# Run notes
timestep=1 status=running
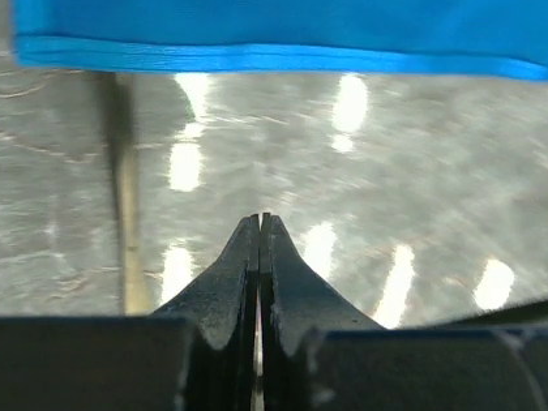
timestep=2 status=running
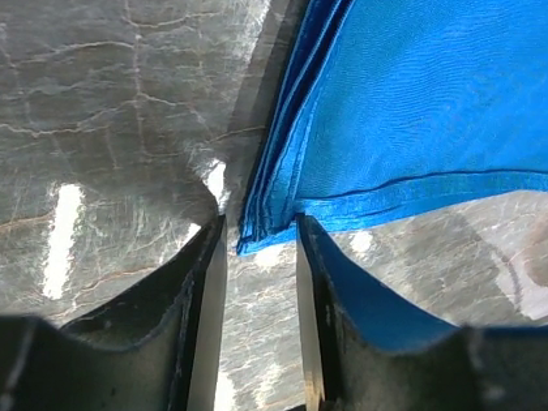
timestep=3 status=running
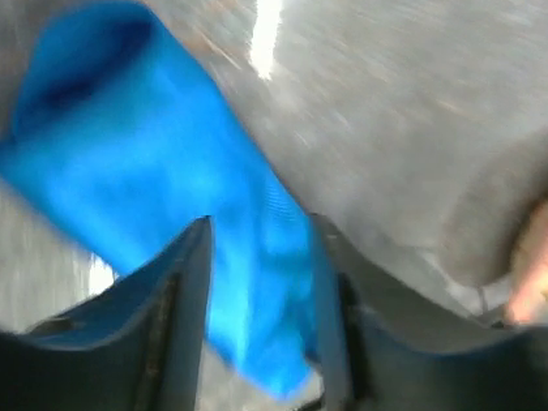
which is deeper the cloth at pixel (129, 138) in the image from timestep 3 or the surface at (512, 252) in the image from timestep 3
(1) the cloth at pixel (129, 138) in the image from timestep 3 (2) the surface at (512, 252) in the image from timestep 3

(2) the surface at (512, 252) in the image from timestep 3

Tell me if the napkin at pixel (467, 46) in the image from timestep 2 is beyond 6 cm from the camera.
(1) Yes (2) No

(1) Yes

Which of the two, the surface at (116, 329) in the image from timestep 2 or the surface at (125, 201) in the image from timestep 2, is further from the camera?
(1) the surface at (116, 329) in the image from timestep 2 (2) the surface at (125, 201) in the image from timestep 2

(2) the surface at (125, 201) in the image from timestep 2

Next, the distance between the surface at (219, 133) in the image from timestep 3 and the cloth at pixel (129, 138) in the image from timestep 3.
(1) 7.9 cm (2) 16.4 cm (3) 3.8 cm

(3) 3.8 cm

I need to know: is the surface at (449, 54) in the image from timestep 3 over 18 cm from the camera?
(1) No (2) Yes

(2) Yes

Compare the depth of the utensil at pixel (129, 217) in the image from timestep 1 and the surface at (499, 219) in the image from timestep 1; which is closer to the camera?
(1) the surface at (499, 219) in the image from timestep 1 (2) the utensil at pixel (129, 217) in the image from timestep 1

(2) the utensil at pixel (129, 217) in the image from timestep 1

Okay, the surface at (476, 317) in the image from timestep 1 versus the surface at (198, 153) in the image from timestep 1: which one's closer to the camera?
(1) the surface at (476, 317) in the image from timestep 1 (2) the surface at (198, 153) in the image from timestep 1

(2) the surface at (198, 153) in the image from timestep 1

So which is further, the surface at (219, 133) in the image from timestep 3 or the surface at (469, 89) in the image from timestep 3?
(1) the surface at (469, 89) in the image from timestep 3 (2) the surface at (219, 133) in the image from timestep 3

(1) the surface at (469, 89) in the image from timestep 3

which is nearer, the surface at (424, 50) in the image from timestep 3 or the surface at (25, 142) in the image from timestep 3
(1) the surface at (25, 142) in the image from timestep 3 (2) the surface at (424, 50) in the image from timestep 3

(1) the surface at (25, 142) in the image from timestep 3

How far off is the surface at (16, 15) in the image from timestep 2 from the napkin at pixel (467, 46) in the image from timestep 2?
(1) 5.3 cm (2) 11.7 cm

(2) 11.7 cm

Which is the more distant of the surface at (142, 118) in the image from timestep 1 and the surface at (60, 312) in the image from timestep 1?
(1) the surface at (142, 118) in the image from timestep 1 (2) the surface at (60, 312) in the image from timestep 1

(2) the surface at (60, 312) in the image from timestep 1

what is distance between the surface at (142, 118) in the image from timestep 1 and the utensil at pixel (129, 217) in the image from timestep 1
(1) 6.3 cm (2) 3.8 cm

(2) 3.8 cm

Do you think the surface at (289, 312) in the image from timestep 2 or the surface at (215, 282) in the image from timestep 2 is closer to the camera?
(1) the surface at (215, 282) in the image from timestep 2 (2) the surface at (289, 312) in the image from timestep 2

(1) the surface at (215, 282) in the image from timestep 2

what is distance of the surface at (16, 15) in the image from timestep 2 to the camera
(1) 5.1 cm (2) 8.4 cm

(2) 8.4 cm

